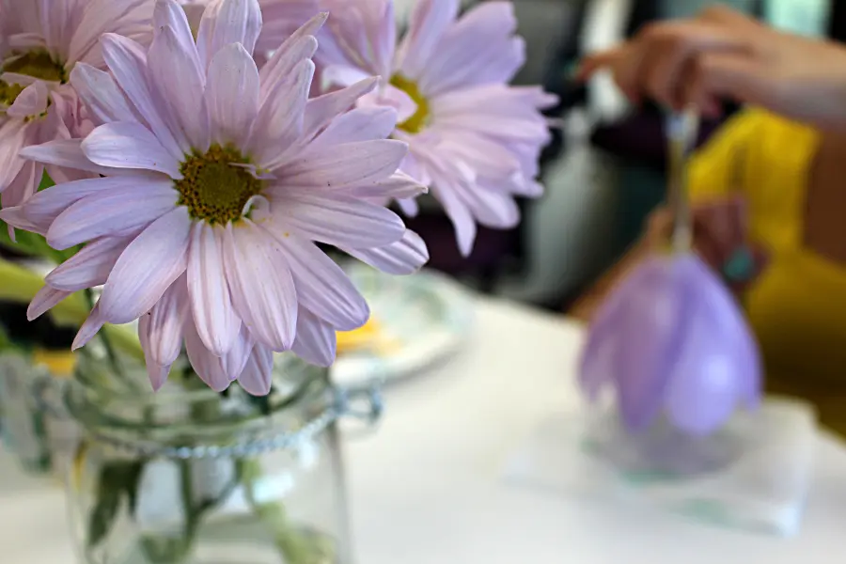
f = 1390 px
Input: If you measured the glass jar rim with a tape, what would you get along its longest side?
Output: 8.8 cm
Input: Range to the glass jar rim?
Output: 44.8 cm
